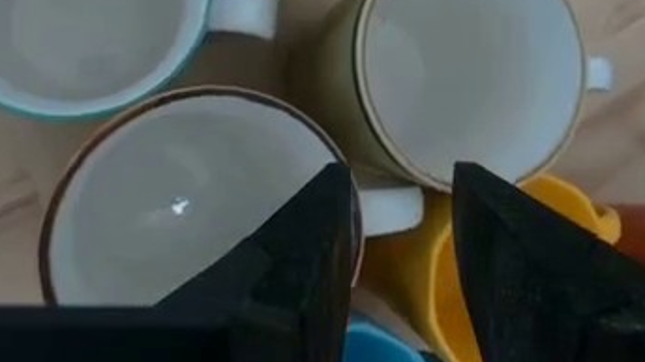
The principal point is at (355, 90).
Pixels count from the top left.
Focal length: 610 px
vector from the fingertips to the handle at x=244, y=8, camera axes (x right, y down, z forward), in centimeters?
-4.8, -4.8, 9.9
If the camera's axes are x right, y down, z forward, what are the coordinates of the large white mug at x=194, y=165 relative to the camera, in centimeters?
-5.3, 2.5, 20.1
